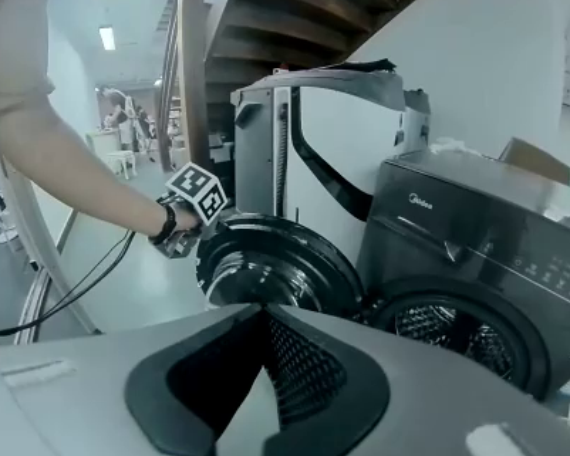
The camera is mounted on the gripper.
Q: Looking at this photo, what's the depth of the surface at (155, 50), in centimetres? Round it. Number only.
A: 254
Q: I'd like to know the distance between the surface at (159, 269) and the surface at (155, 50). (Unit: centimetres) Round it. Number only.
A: 378
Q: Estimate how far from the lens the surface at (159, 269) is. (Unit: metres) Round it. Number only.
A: 1.30
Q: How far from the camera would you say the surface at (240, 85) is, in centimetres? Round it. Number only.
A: 156
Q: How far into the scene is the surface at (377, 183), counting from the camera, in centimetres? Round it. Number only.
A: 42
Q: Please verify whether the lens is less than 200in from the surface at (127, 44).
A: Yes.
